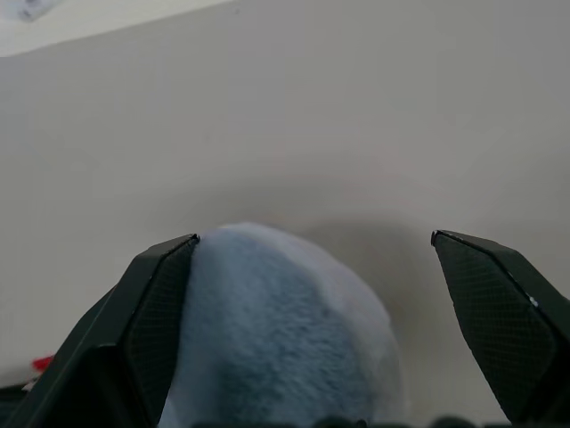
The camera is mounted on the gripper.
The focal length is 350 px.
Prompt: At what distance from the camera does the spot at [313, 297] appear? [centimeters] Roughly is fine. Spell it out.
Response: eight centimetres

Prompt: The spot at [313, 297] from the spot at [513, 311], distance? [centimeters] Roughly is fine. Spell it out.
Response: four centimetres

Prompt: distance from camera to the spot at [513, 311]? [centimeters] Roughly is fine. Spell it out.
Response: seven centimetres

Prompt: Answer this for the image: the spot at [183, 291] closer to the camera than the spot at [539, 296]? Answer yes or no.
Response: no

